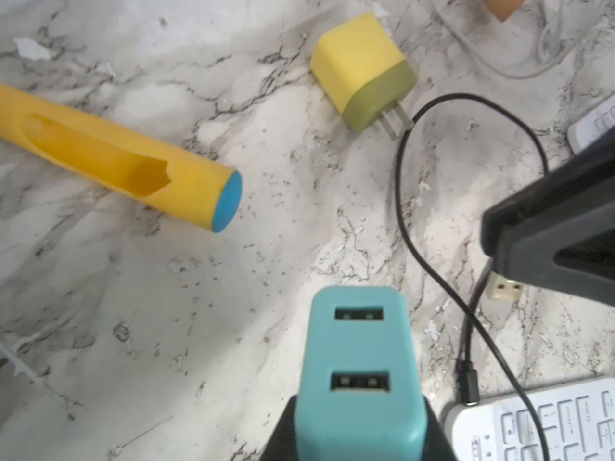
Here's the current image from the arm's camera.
Question: Judging sizes from this photo as if everything were the same distance away, would you overestimate or underestimate the size of the teal two-port charger seen at 359,371 relative to the yellow trowel?
Answer: Overestimate

Question: If a robot mixed up left and right and fetched what it thought was the left one of the yellow trowel and the teal two-port charger seen at 359,371 in this image, which would it bring, the yellow trowel or the teal two-port charger seen at 359,371?
Answer: The teal two-port charger

Question: After the wrist spins the camera half a turn around its viewing axis, where would the yellow trowel be relative to the yellow charger seen at 359,69: right or left?
Answer: Right

Question: If this were one lens of a stereo pair, which would show the smaller disparity between left and right images: the yellow trowel or the teal two-port charger seen at 359,371?
Answer: The yellow trowel

